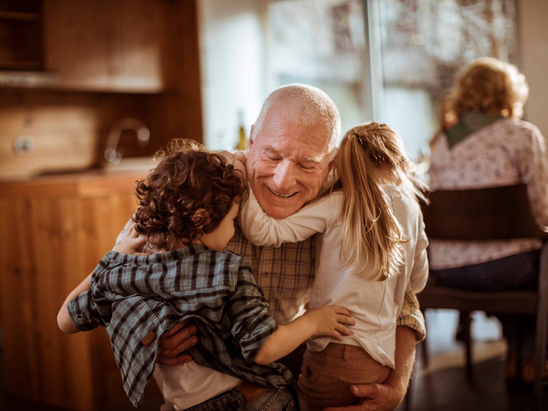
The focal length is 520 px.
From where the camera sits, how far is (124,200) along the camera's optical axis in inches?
102

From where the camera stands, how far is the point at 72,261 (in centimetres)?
243

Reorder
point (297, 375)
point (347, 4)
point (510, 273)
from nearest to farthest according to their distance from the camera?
point (297, 375), point (510, 273), point (347, 4)

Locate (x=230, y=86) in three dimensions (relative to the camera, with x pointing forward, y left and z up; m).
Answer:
(4.73, 0.39, 1.08)

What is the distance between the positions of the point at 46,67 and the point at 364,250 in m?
3.40

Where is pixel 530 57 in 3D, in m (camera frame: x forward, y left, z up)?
(3.44, -1.69, 0.98)

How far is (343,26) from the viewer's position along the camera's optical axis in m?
4.66

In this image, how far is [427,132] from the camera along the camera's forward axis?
4.37m

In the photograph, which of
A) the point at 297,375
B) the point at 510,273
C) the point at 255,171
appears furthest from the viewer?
the point at 510,273

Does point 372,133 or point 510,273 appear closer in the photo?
point 372,133

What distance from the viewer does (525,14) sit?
11.4ft

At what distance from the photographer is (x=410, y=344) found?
52.8 inches

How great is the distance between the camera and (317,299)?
128 centimetres

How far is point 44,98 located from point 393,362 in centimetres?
373

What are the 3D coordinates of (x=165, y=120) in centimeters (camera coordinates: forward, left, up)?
(488, 101, 79)

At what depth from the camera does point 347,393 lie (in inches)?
48.3

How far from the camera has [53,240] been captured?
98.3 inches

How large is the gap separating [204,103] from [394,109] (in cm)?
164

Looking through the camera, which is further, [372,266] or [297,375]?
[297,375]

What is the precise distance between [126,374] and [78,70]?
11.3 ft

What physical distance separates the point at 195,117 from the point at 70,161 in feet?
3.66

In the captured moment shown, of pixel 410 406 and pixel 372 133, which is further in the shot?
pixel 410 406

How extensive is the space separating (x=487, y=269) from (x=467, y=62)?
7.55ft
